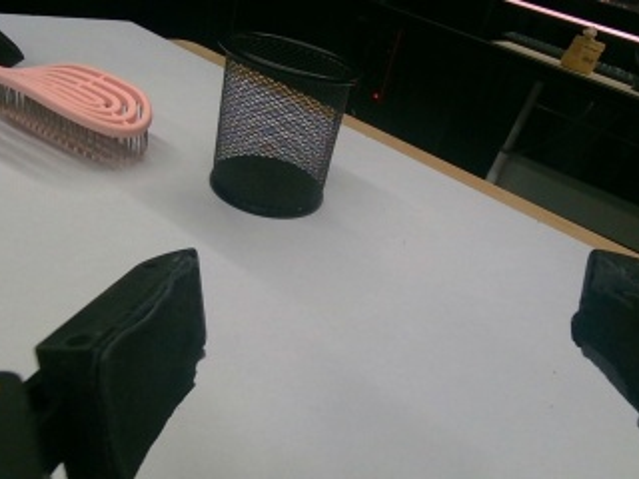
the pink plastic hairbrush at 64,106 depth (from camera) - 284 millimetres
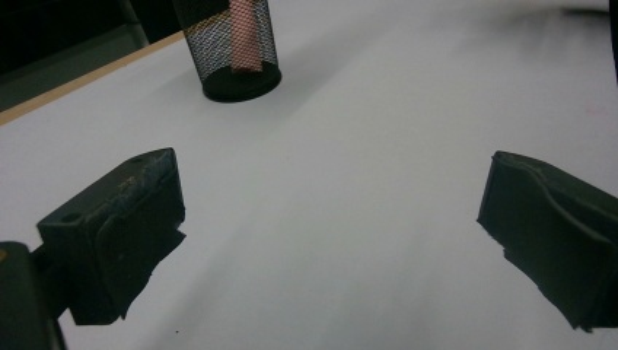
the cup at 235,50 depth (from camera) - 285 millimetres
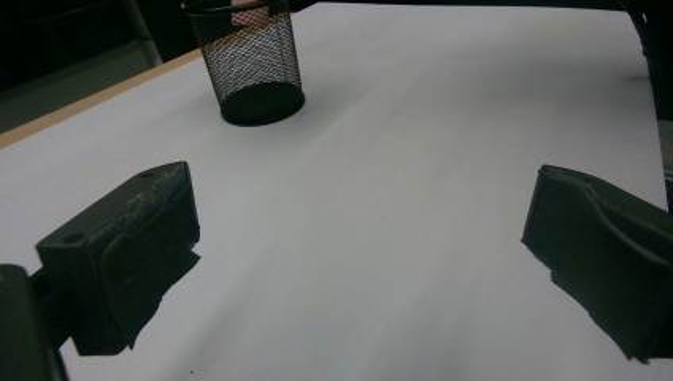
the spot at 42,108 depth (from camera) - 1387 millimetres
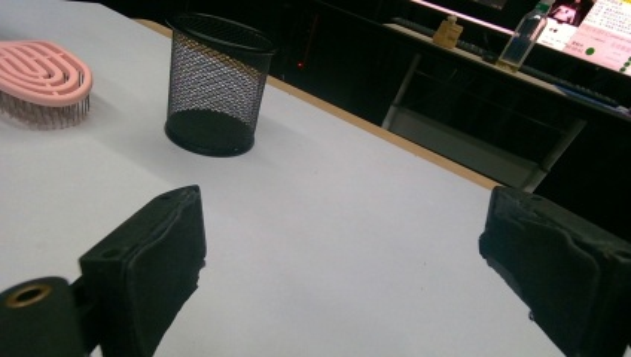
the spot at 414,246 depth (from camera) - 264 millimetres
